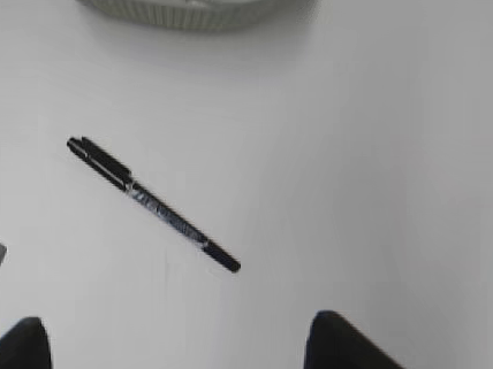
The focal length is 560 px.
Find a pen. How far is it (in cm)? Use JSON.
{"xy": [110, 168], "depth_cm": 36.2}
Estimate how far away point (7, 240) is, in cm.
36.9
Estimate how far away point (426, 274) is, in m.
0.381
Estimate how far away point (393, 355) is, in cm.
38.3
